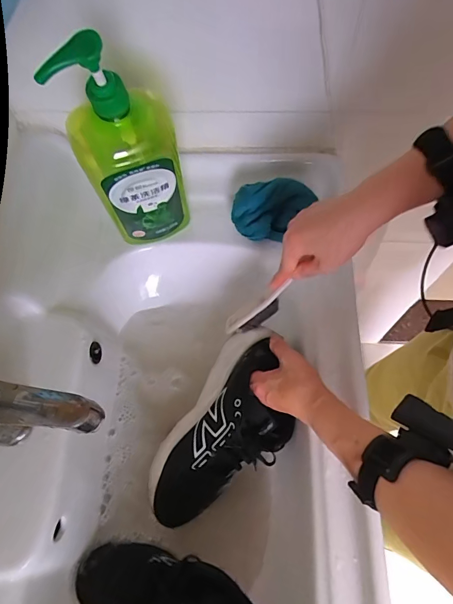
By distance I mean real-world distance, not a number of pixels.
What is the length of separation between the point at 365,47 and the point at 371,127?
0.416ft

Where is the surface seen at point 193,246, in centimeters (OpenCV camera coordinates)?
(-5.0, -8.5, 59.4)

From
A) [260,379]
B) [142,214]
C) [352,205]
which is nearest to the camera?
[352,205]

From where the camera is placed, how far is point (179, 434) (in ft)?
1.66

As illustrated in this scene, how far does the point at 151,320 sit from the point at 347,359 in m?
0.31

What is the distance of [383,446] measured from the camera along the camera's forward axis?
0.34 metres

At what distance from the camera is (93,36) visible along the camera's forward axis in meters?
0.32

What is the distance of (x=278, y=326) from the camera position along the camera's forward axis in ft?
1.73

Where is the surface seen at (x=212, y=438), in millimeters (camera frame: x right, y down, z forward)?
(-16, 163, 463)

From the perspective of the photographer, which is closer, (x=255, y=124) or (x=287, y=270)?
(x=287, y=270)

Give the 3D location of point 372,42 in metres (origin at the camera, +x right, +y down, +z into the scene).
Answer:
(0.172, -0.304, 0.455)

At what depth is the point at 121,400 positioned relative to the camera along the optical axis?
0.56 m

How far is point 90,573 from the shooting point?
1.478ft

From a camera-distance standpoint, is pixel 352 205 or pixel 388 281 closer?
pixel 352 205

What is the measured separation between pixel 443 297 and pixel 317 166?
113.5 cm

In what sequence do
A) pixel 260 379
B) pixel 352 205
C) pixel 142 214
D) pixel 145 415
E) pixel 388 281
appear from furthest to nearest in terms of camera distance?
pixel 388 281 → pixel 145 415 → pixel 142 214 → pixel 260 379 → pixel 352 205

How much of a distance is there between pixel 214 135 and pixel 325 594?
1.939 ft

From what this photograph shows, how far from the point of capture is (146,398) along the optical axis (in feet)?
1.85

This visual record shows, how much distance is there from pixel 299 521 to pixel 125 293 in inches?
15.77

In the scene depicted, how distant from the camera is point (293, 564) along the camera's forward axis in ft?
1.54

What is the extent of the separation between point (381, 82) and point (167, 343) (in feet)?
1.54

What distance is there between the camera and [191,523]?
0.49 m

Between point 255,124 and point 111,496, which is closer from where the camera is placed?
point 111,496
